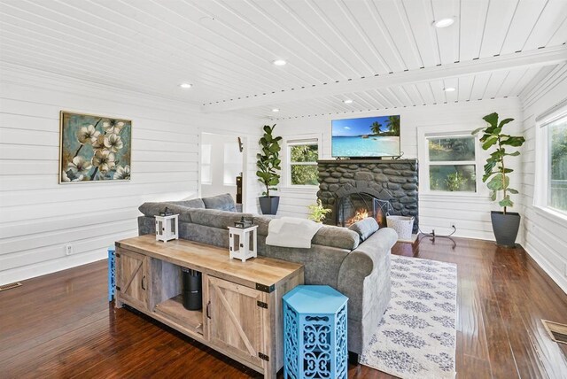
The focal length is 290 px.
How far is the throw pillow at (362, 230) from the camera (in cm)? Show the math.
Edges: (357, 233), (375, 219)
Physical size ≈ 19.0 cm
Apparent size = √((375 - 357)² + (233 - 219)²) = 23 px
Distance from the camera = focal length × physical size / apparent size = 290 × 19.0 / 23 = 239.6 cm
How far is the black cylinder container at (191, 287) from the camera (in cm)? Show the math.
Edges: (191, 269), (191, 310)
Physical size ≈ 33.7 cm
Apparent size = 310 - 269 = 41 px
Distance from the camera = focal length × physical size / apparent size = 290 × 33.7 / 41 = 238.4 cm
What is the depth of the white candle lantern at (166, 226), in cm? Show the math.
Edges: (165, 215), (165, 242)
Physical size ≈ 25.8 cm
Apparent size = 242 - 215 = 27 px
Distance from the camera = focal length × physical size / apparent size = 290 × 25.8 / 27 = 277.1 cm
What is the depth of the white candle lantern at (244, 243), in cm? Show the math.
Edges: (243, 227), (243, 262)
Physical size ≈ 26.1 cm
Apparent size = 262 - 227 = 35 px
Distance from the camera = focal length × physical size / apparent size = 290 × 26.1 / 35 = 216.3 cm
